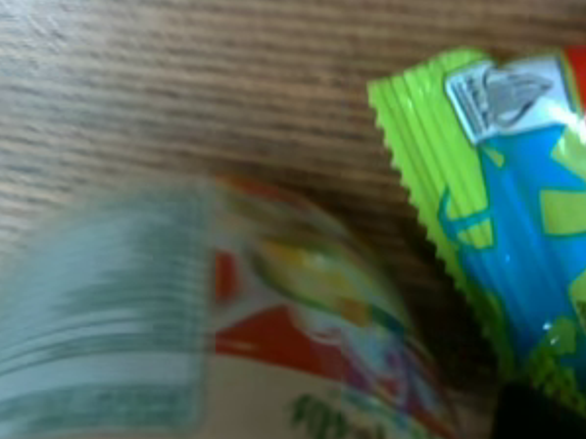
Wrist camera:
point <441, 322> distance from viewpoint (millimeters) = 107
3D distance between point <545, 210> and point <177, 359> (millimeters) = 46
point <355, 243> depth from viewpoint (millimeters) = 99
viewer distance to point <147, 167> (millimeters) = 102
less depth (point <157, 67> vs point <177, 359>) = point <177, 359>
camera depth of point <520, 210> (millimeters) = 81
